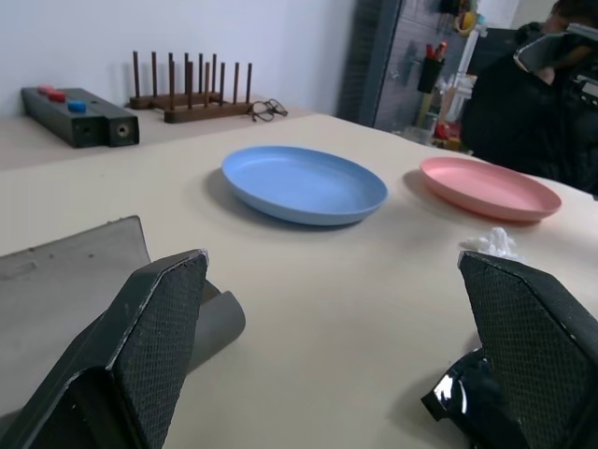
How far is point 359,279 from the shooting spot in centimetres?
29.1

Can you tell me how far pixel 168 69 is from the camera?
2.321 ft

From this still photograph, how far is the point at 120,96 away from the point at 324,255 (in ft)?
1.82

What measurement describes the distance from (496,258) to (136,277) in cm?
8.4

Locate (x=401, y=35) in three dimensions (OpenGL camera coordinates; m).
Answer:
(0.330, 0.637, -1.205)

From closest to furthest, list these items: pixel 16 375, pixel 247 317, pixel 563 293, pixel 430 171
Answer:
pixel 563 293
pixel 16 375
pixel 247 317
pixel 430 171

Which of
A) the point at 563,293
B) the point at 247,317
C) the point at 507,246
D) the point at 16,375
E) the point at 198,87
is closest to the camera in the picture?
the point at 563,293

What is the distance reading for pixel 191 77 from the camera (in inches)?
28.00

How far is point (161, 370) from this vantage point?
7.1 centimetres

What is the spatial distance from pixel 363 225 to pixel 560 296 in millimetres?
311

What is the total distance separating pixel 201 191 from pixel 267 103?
530 mm

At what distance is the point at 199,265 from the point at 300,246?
22.7 cm

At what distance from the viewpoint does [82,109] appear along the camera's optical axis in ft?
1.57

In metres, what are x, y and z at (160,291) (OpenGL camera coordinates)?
(-0.028, -0.013, -0.073)

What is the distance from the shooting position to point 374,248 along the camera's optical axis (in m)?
0.34

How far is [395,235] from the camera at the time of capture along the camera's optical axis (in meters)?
0.37

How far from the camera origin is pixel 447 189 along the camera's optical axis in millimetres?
470

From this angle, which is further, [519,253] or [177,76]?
[177,76]

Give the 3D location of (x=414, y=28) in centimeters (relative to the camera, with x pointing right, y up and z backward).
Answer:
(39.0, 68.8, -125.8)

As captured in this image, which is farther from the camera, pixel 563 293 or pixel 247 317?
pixel 247 317

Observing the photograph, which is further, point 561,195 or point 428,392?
point 561,195

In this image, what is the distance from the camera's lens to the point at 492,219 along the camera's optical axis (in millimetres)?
452

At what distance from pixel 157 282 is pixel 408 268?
272 mm
